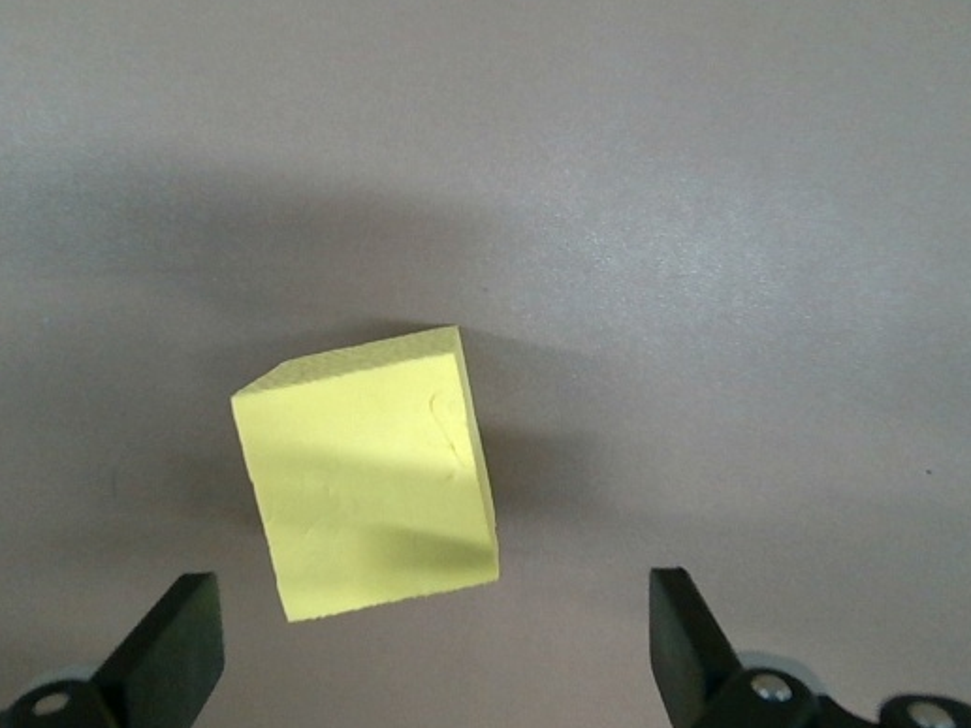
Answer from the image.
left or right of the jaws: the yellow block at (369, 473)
left
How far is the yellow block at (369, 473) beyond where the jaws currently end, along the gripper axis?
approximately 2.7 cm
